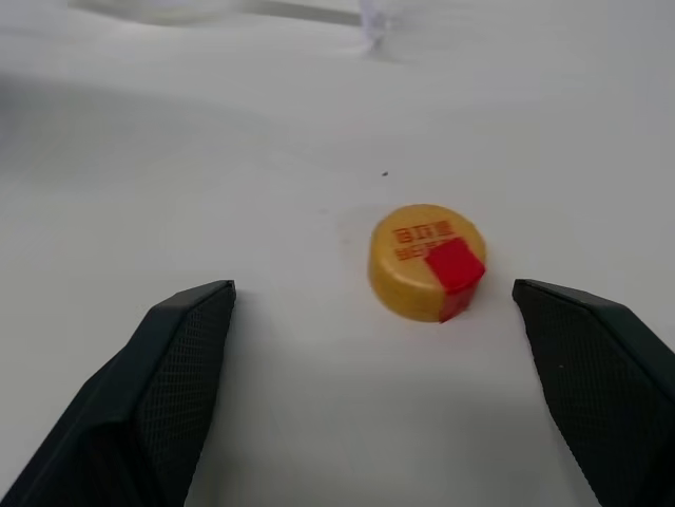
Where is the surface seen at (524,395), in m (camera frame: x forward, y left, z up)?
(0.094, -0.043, -0.032)

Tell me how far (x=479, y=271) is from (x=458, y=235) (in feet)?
0.03

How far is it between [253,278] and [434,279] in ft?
0.15

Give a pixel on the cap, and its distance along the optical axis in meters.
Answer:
[428,262], 0.096 meters

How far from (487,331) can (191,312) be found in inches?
2.82

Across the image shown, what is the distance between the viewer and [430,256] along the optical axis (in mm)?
97

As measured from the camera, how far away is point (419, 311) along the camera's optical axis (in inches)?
3.96

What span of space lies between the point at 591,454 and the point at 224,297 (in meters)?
0.07

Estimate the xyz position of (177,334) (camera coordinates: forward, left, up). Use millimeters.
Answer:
(69, 26, -13)

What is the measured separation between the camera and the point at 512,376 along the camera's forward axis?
0.319 ft

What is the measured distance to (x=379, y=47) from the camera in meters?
0.18

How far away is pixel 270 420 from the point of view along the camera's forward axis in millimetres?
91

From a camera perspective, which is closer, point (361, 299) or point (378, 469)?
point (378, 469)

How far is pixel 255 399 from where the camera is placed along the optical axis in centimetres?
9.3

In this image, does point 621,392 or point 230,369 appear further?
point 230,369

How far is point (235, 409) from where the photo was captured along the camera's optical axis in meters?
0.09

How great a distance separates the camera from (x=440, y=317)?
4.07 inches

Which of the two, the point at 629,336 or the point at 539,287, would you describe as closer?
the point at 629,336
